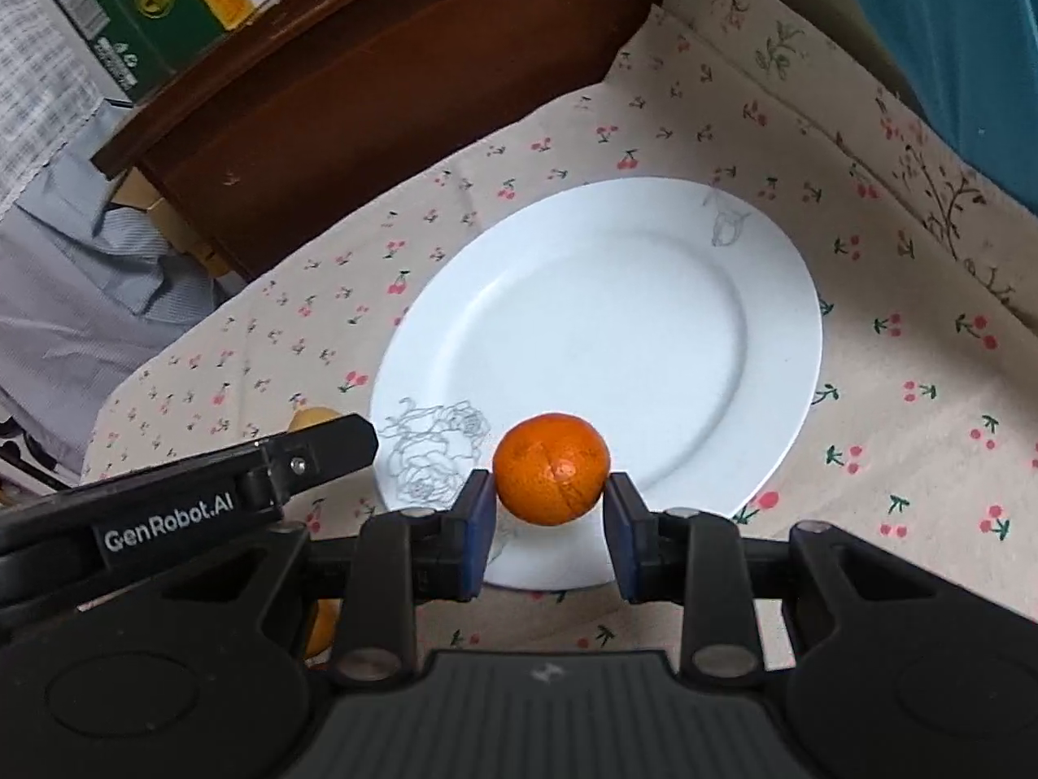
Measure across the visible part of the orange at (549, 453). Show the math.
Actual size ≈ 2.8 cm
Endpoints: (542, 415), (562, 524)
Size in pixels = √((562 − 542)² + (524 − 415)²) = 111 px
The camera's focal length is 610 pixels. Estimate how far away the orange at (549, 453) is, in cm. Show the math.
Depth = focal length × actual size / size in pixels = 610 × 2.8 / 111 = 15.4 cm
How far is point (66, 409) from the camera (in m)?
0.595
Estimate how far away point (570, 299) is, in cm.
28.4
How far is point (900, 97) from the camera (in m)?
0.171
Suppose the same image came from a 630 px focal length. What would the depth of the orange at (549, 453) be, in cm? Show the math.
Depth = focal length × actual size / size in pixels = 630 × 2.8 / 111 = 15.9 cm
